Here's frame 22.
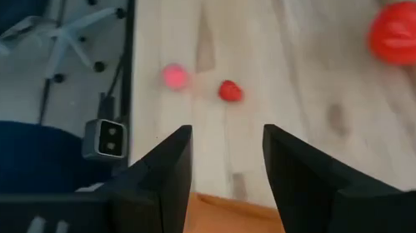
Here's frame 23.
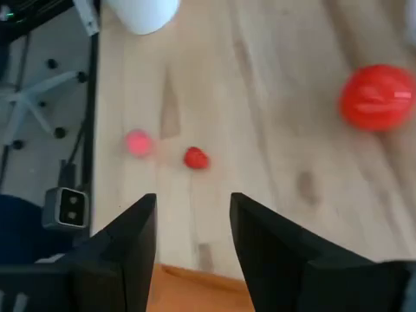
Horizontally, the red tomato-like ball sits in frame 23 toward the right.
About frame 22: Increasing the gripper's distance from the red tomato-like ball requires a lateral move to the left.
